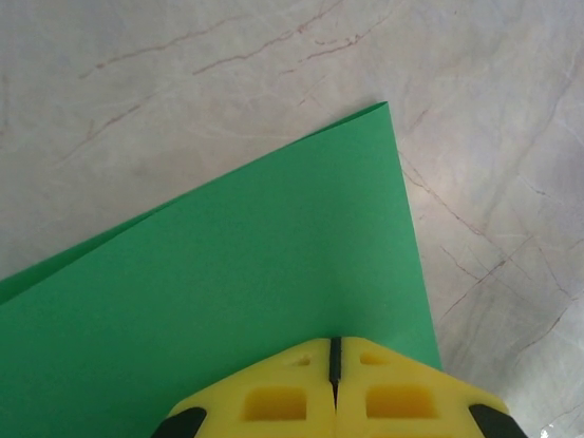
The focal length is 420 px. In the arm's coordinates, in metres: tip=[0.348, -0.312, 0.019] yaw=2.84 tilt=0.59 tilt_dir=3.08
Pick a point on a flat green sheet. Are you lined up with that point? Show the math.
Flat green sheet: at (243, 277)
Going straight down, the gripper lands at: (333, 359)
Error right in the image ≈ -0.020 m
Error up in the image ≈ 0.027 m
Image right, in the arm's axes = (cos(yaw), sin(yaw)) = (cos(2.84), sin(2.84)) = (-0.955, 0.297)
Image up, in the arm's axes = (-sin(yaw), cos(yaw)) = (-0.297, -0.955)
Move = error right × image right + error up × image up = -0.020 × (-0.955, 0.297) + 0.027 × (-0.297, -0.955) = (0.011, -0.032) m
New position = tip + move = (0.348, -0.312) + (0.011, -0.032) = (0.359, -0.344) m
Distance to move = √(0.011² + (-0.032)²) = 0.034 m
Lined up (within 0.02 m)? 0.034 ≥ 0.02, so no
